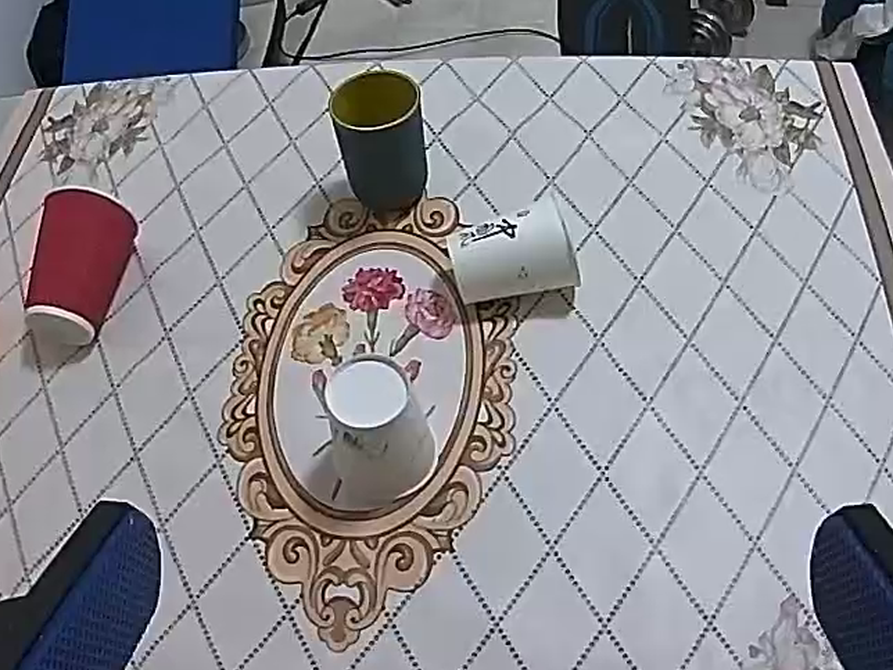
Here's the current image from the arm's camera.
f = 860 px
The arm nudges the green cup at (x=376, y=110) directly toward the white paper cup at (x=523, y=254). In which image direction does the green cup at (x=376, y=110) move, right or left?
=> right
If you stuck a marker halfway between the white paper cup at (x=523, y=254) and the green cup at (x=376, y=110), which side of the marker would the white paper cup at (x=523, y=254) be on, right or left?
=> right
